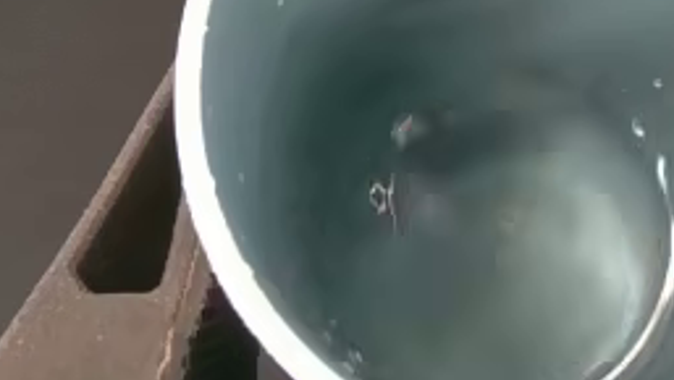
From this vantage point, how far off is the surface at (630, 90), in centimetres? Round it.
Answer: approx. 13 centimetres
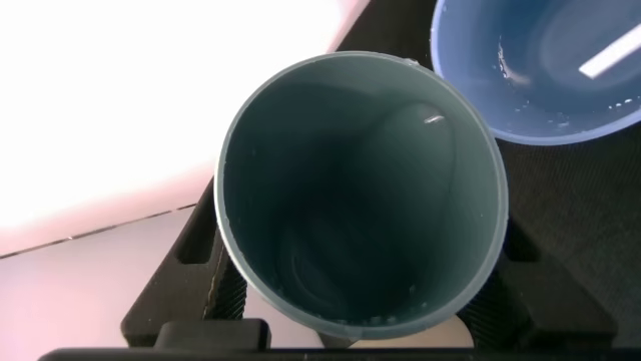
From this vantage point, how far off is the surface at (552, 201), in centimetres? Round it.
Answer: approx. 19 centimetres
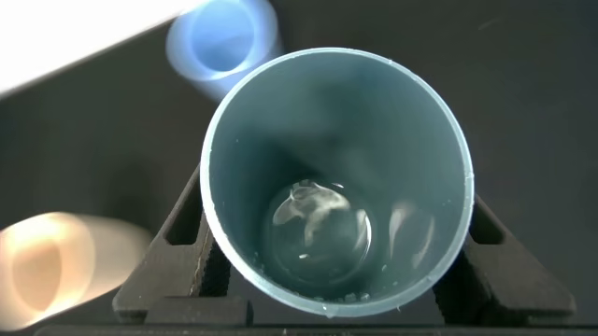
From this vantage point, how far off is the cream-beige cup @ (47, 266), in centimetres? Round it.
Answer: approx. 24 centimetres
